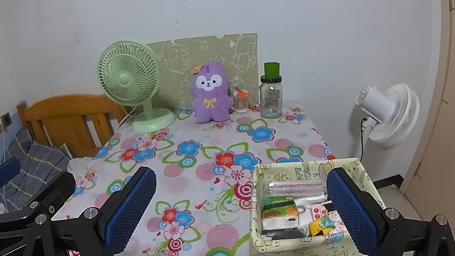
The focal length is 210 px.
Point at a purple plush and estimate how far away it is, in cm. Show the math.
Location: (211, 103)
Edges: (192, 94), (227, 90)
Apparent size = sqrt((227 - 192)^2 + (94 - 90)^2) = 35 px
Real size ≈ 12.4 cm
Depth = focal length * real size / apparent size = 210 * 12.4 / 35 = 74.4 cm
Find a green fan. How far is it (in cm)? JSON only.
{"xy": [128, 65], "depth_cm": 53.5}
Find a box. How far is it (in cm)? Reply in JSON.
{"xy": [304, 251], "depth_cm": 20.9}
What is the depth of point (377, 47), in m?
0.757
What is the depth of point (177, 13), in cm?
68.9
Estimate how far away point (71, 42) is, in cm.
67.9
